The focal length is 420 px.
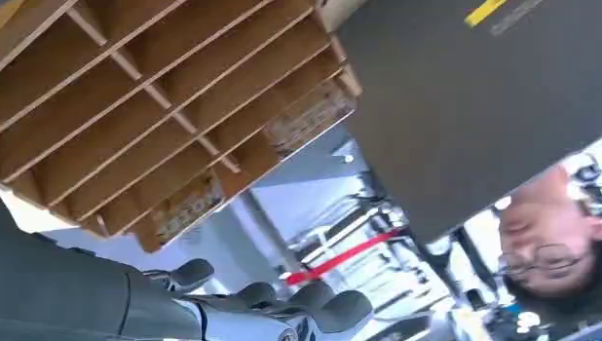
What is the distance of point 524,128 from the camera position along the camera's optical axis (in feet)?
1.148

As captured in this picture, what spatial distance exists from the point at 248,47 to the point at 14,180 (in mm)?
163

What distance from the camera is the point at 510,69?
0.366 metres

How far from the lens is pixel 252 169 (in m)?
0.314

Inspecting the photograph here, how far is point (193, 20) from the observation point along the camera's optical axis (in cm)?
23.2

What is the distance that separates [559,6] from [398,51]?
0.437 ft

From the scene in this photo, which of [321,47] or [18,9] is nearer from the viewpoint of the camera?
[18,9]

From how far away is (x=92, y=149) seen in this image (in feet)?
0.828

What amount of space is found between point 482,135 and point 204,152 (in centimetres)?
23.2

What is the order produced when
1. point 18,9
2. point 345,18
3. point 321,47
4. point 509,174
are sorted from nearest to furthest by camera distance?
point 18,9 → point 321,47 → point 509,174 → point 345,18

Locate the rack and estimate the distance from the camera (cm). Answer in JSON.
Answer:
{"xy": [140, 91], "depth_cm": 25.1}

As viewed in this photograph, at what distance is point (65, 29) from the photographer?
214mm

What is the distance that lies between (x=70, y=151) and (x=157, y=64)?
0.084m

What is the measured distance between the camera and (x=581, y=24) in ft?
1.130

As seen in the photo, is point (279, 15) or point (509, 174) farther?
point (509, 174)

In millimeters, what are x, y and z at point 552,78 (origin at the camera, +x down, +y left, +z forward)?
(-71, -194, 347)

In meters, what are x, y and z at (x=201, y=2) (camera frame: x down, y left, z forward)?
(-0.094, 0.056, 0.233)

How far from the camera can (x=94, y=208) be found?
270 mm
